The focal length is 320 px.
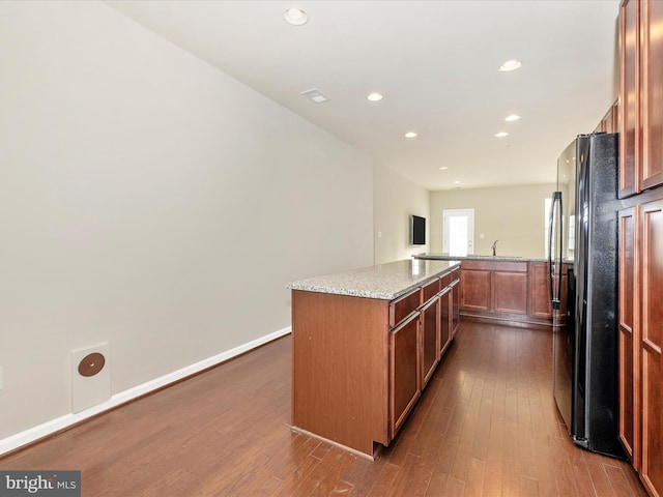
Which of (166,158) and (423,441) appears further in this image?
(166,158)

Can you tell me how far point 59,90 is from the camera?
1.93 meters

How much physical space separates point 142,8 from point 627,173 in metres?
3.04

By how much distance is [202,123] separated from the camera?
9.20 ft

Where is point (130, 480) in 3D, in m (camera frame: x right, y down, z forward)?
(-0.97, 1.12, 1.56)

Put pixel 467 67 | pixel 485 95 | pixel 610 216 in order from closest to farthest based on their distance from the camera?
pixel 610 216 < pixel 467 67 < pixel 485 95

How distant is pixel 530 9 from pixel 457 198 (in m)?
8.02

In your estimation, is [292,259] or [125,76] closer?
[125,76]

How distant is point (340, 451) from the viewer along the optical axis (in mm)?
1780

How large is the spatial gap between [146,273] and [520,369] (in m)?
3.24

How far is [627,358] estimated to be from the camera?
1.61 m

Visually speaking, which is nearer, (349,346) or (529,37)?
(349,346)

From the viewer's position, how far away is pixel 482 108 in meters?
3.69

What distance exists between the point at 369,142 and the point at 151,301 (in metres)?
3.86

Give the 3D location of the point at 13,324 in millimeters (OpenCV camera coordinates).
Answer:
(-1749, 419, 1779)

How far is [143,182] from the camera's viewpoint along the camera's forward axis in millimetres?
2363

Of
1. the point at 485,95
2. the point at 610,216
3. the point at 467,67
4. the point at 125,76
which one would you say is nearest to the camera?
the point at 610,216

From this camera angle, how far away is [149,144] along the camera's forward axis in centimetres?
240

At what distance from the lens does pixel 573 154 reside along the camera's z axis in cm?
193

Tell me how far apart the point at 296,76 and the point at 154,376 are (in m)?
2.85

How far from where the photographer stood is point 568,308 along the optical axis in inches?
81.3

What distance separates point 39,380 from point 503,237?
9.93 m

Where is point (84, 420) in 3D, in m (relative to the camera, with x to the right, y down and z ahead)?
(-1.57, 1.10, 2.05)
